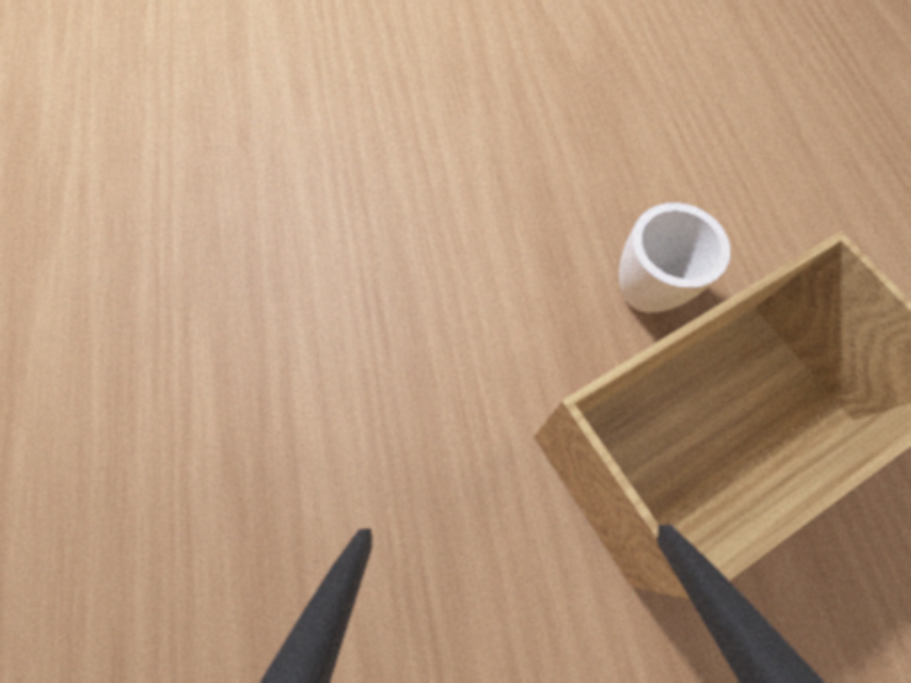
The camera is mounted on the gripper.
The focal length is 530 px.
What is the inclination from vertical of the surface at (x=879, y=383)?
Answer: 0°.
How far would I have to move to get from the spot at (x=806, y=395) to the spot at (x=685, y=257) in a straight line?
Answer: 9.2 centimetres.
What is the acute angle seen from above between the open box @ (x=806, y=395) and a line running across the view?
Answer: 31°.
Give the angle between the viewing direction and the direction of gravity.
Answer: 21°.
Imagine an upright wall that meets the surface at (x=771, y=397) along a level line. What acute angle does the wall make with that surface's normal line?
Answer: 0°.
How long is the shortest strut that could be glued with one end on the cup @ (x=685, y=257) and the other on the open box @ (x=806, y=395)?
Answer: 1.4 centimetres.
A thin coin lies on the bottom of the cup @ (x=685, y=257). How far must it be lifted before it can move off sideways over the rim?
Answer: 4.2 centimetres.
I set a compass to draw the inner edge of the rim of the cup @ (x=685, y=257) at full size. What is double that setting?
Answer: 3.7 centimetres.
